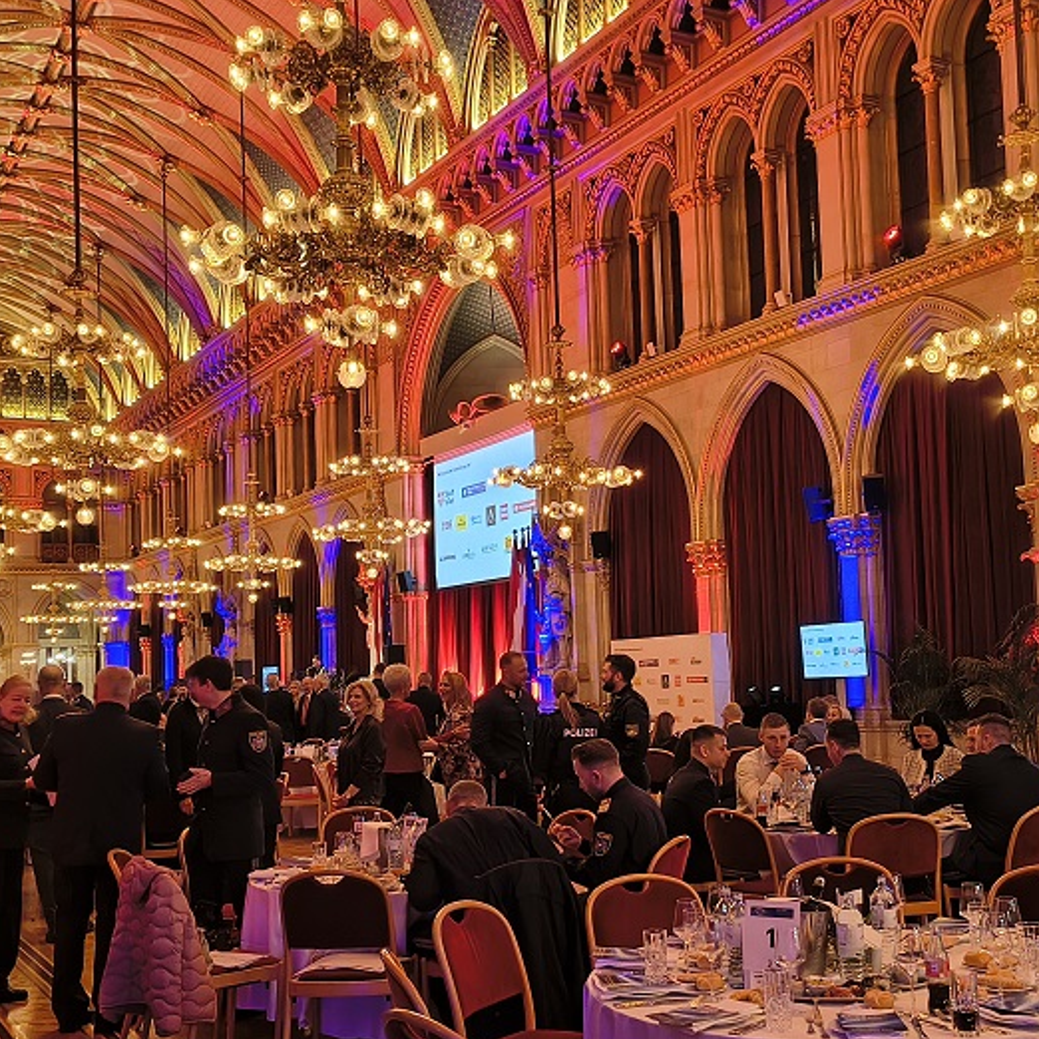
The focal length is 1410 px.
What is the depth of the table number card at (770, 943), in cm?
387.9
